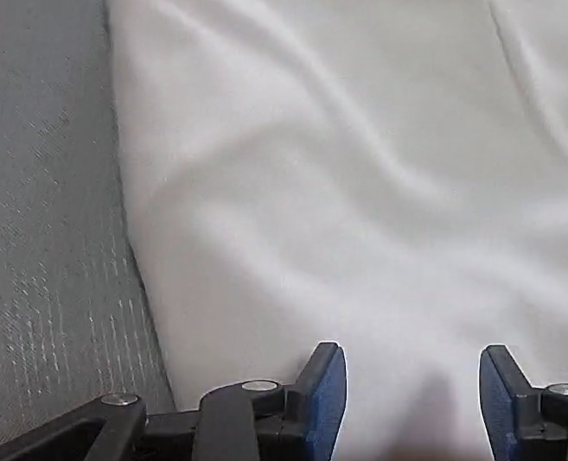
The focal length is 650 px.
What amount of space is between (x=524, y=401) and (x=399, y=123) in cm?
13.6

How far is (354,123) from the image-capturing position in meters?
0.217

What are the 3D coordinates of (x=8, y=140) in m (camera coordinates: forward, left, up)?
(0.242, 0.112, 0.034)

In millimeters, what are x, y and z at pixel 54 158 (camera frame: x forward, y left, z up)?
(246, 92, 27)

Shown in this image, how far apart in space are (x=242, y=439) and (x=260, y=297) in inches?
4.23

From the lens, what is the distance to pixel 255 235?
0.667ft

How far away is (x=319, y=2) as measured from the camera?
23.7 centimetres

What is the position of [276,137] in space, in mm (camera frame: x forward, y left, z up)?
(213, 3, 30)

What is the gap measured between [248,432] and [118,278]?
0.162 m

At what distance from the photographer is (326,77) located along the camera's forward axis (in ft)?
0.731

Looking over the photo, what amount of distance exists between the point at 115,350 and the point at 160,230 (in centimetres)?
5.2

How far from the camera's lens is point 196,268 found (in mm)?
207

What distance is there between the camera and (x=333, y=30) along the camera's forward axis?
9.20 inches

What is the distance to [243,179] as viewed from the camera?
21.0 centimetres

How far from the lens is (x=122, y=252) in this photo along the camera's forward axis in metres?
0.244

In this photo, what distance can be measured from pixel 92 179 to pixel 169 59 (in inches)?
2.29

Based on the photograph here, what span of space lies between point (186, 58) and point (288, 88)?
0.039 metres

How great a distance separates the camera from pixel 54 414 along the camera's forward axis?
21.9 centimetres
